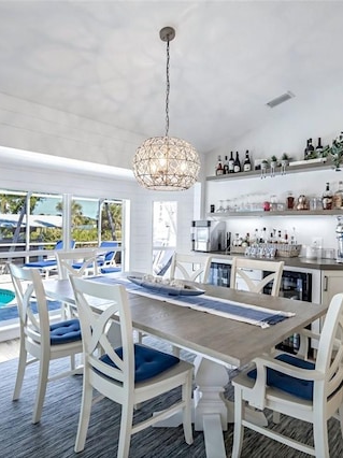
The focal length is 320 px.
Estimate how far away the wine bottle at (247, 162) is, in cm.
431.2
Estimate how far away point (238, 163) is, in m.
4.410
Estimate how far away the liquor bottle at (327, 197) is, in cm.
363.1
